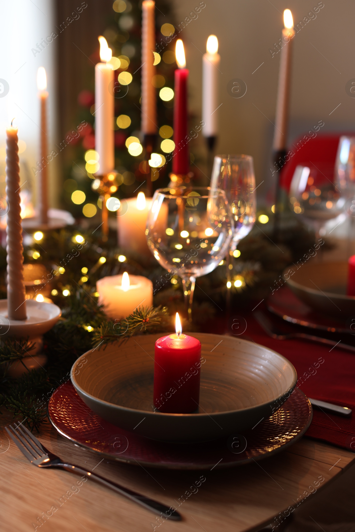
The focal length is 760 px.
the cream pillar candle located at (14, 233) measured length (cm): 21.7
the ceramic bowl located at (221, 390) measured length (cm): 23.4
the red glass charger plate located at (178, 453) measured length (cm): 23.4
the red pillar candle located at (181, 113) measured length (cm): 20.8
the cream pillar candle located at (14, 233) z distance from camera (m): 0.862
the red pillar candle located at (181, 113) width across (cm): 1.8
